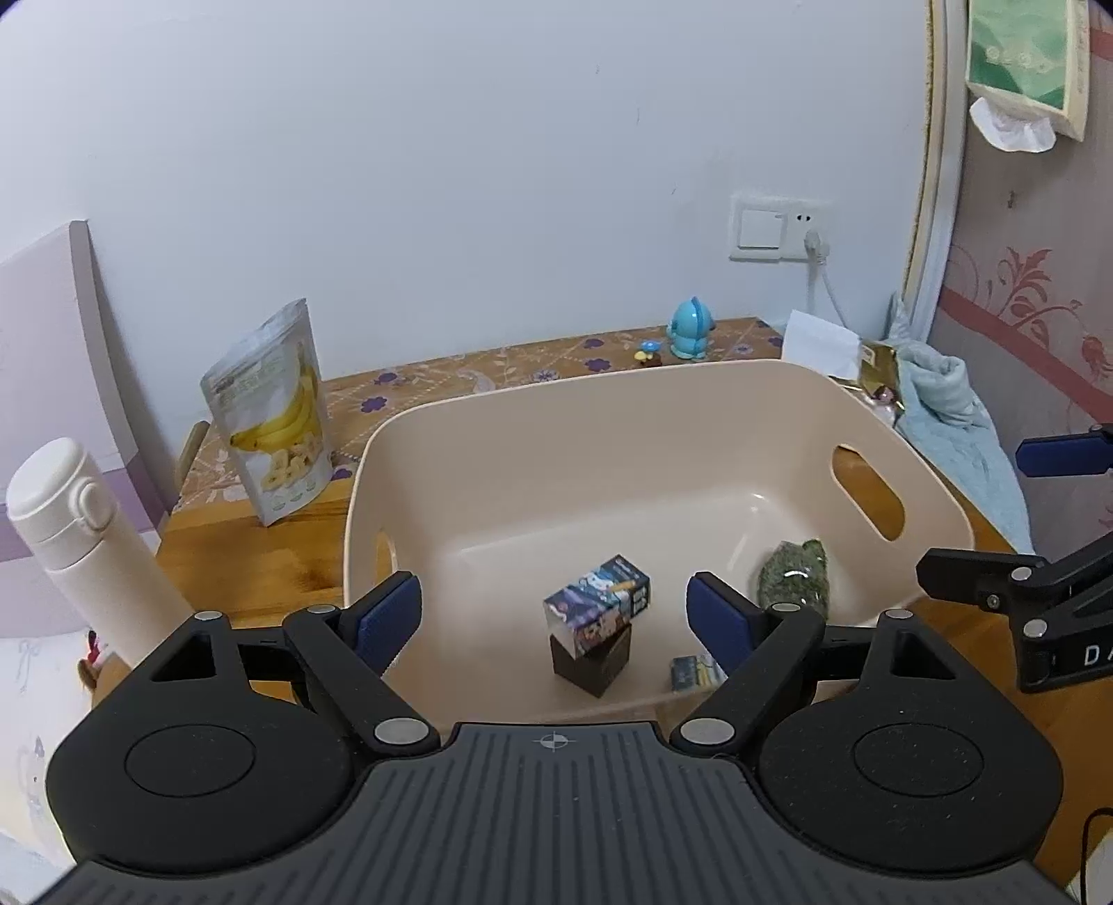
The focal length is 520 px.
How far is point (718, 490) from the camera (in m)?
0.382
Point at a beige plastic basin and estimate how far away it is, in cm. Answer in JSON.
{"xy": [695, 397], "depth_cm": 33.7}
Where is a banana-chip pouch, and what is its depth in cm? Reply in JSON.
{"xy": [273, 418], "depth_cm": 35.7}
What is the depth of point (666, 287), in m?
0.628
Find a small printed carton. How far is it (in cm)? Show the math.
Position in the image: (597, 601)
Endpoints: (552, 635), (646, 574)
Size in pixels = √((646 − 552)² + (635 − 574)²) = 112 px
True size ≈ 5.6 cm
Distance = focal length × true size ÷ size in pixels = 520 × 5.6 ÷ 112 = 26.0 cm
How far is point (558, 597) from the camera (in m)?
0.244
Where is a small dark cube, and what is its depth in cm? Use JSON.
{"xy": [591, 660], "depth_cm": 24.6}
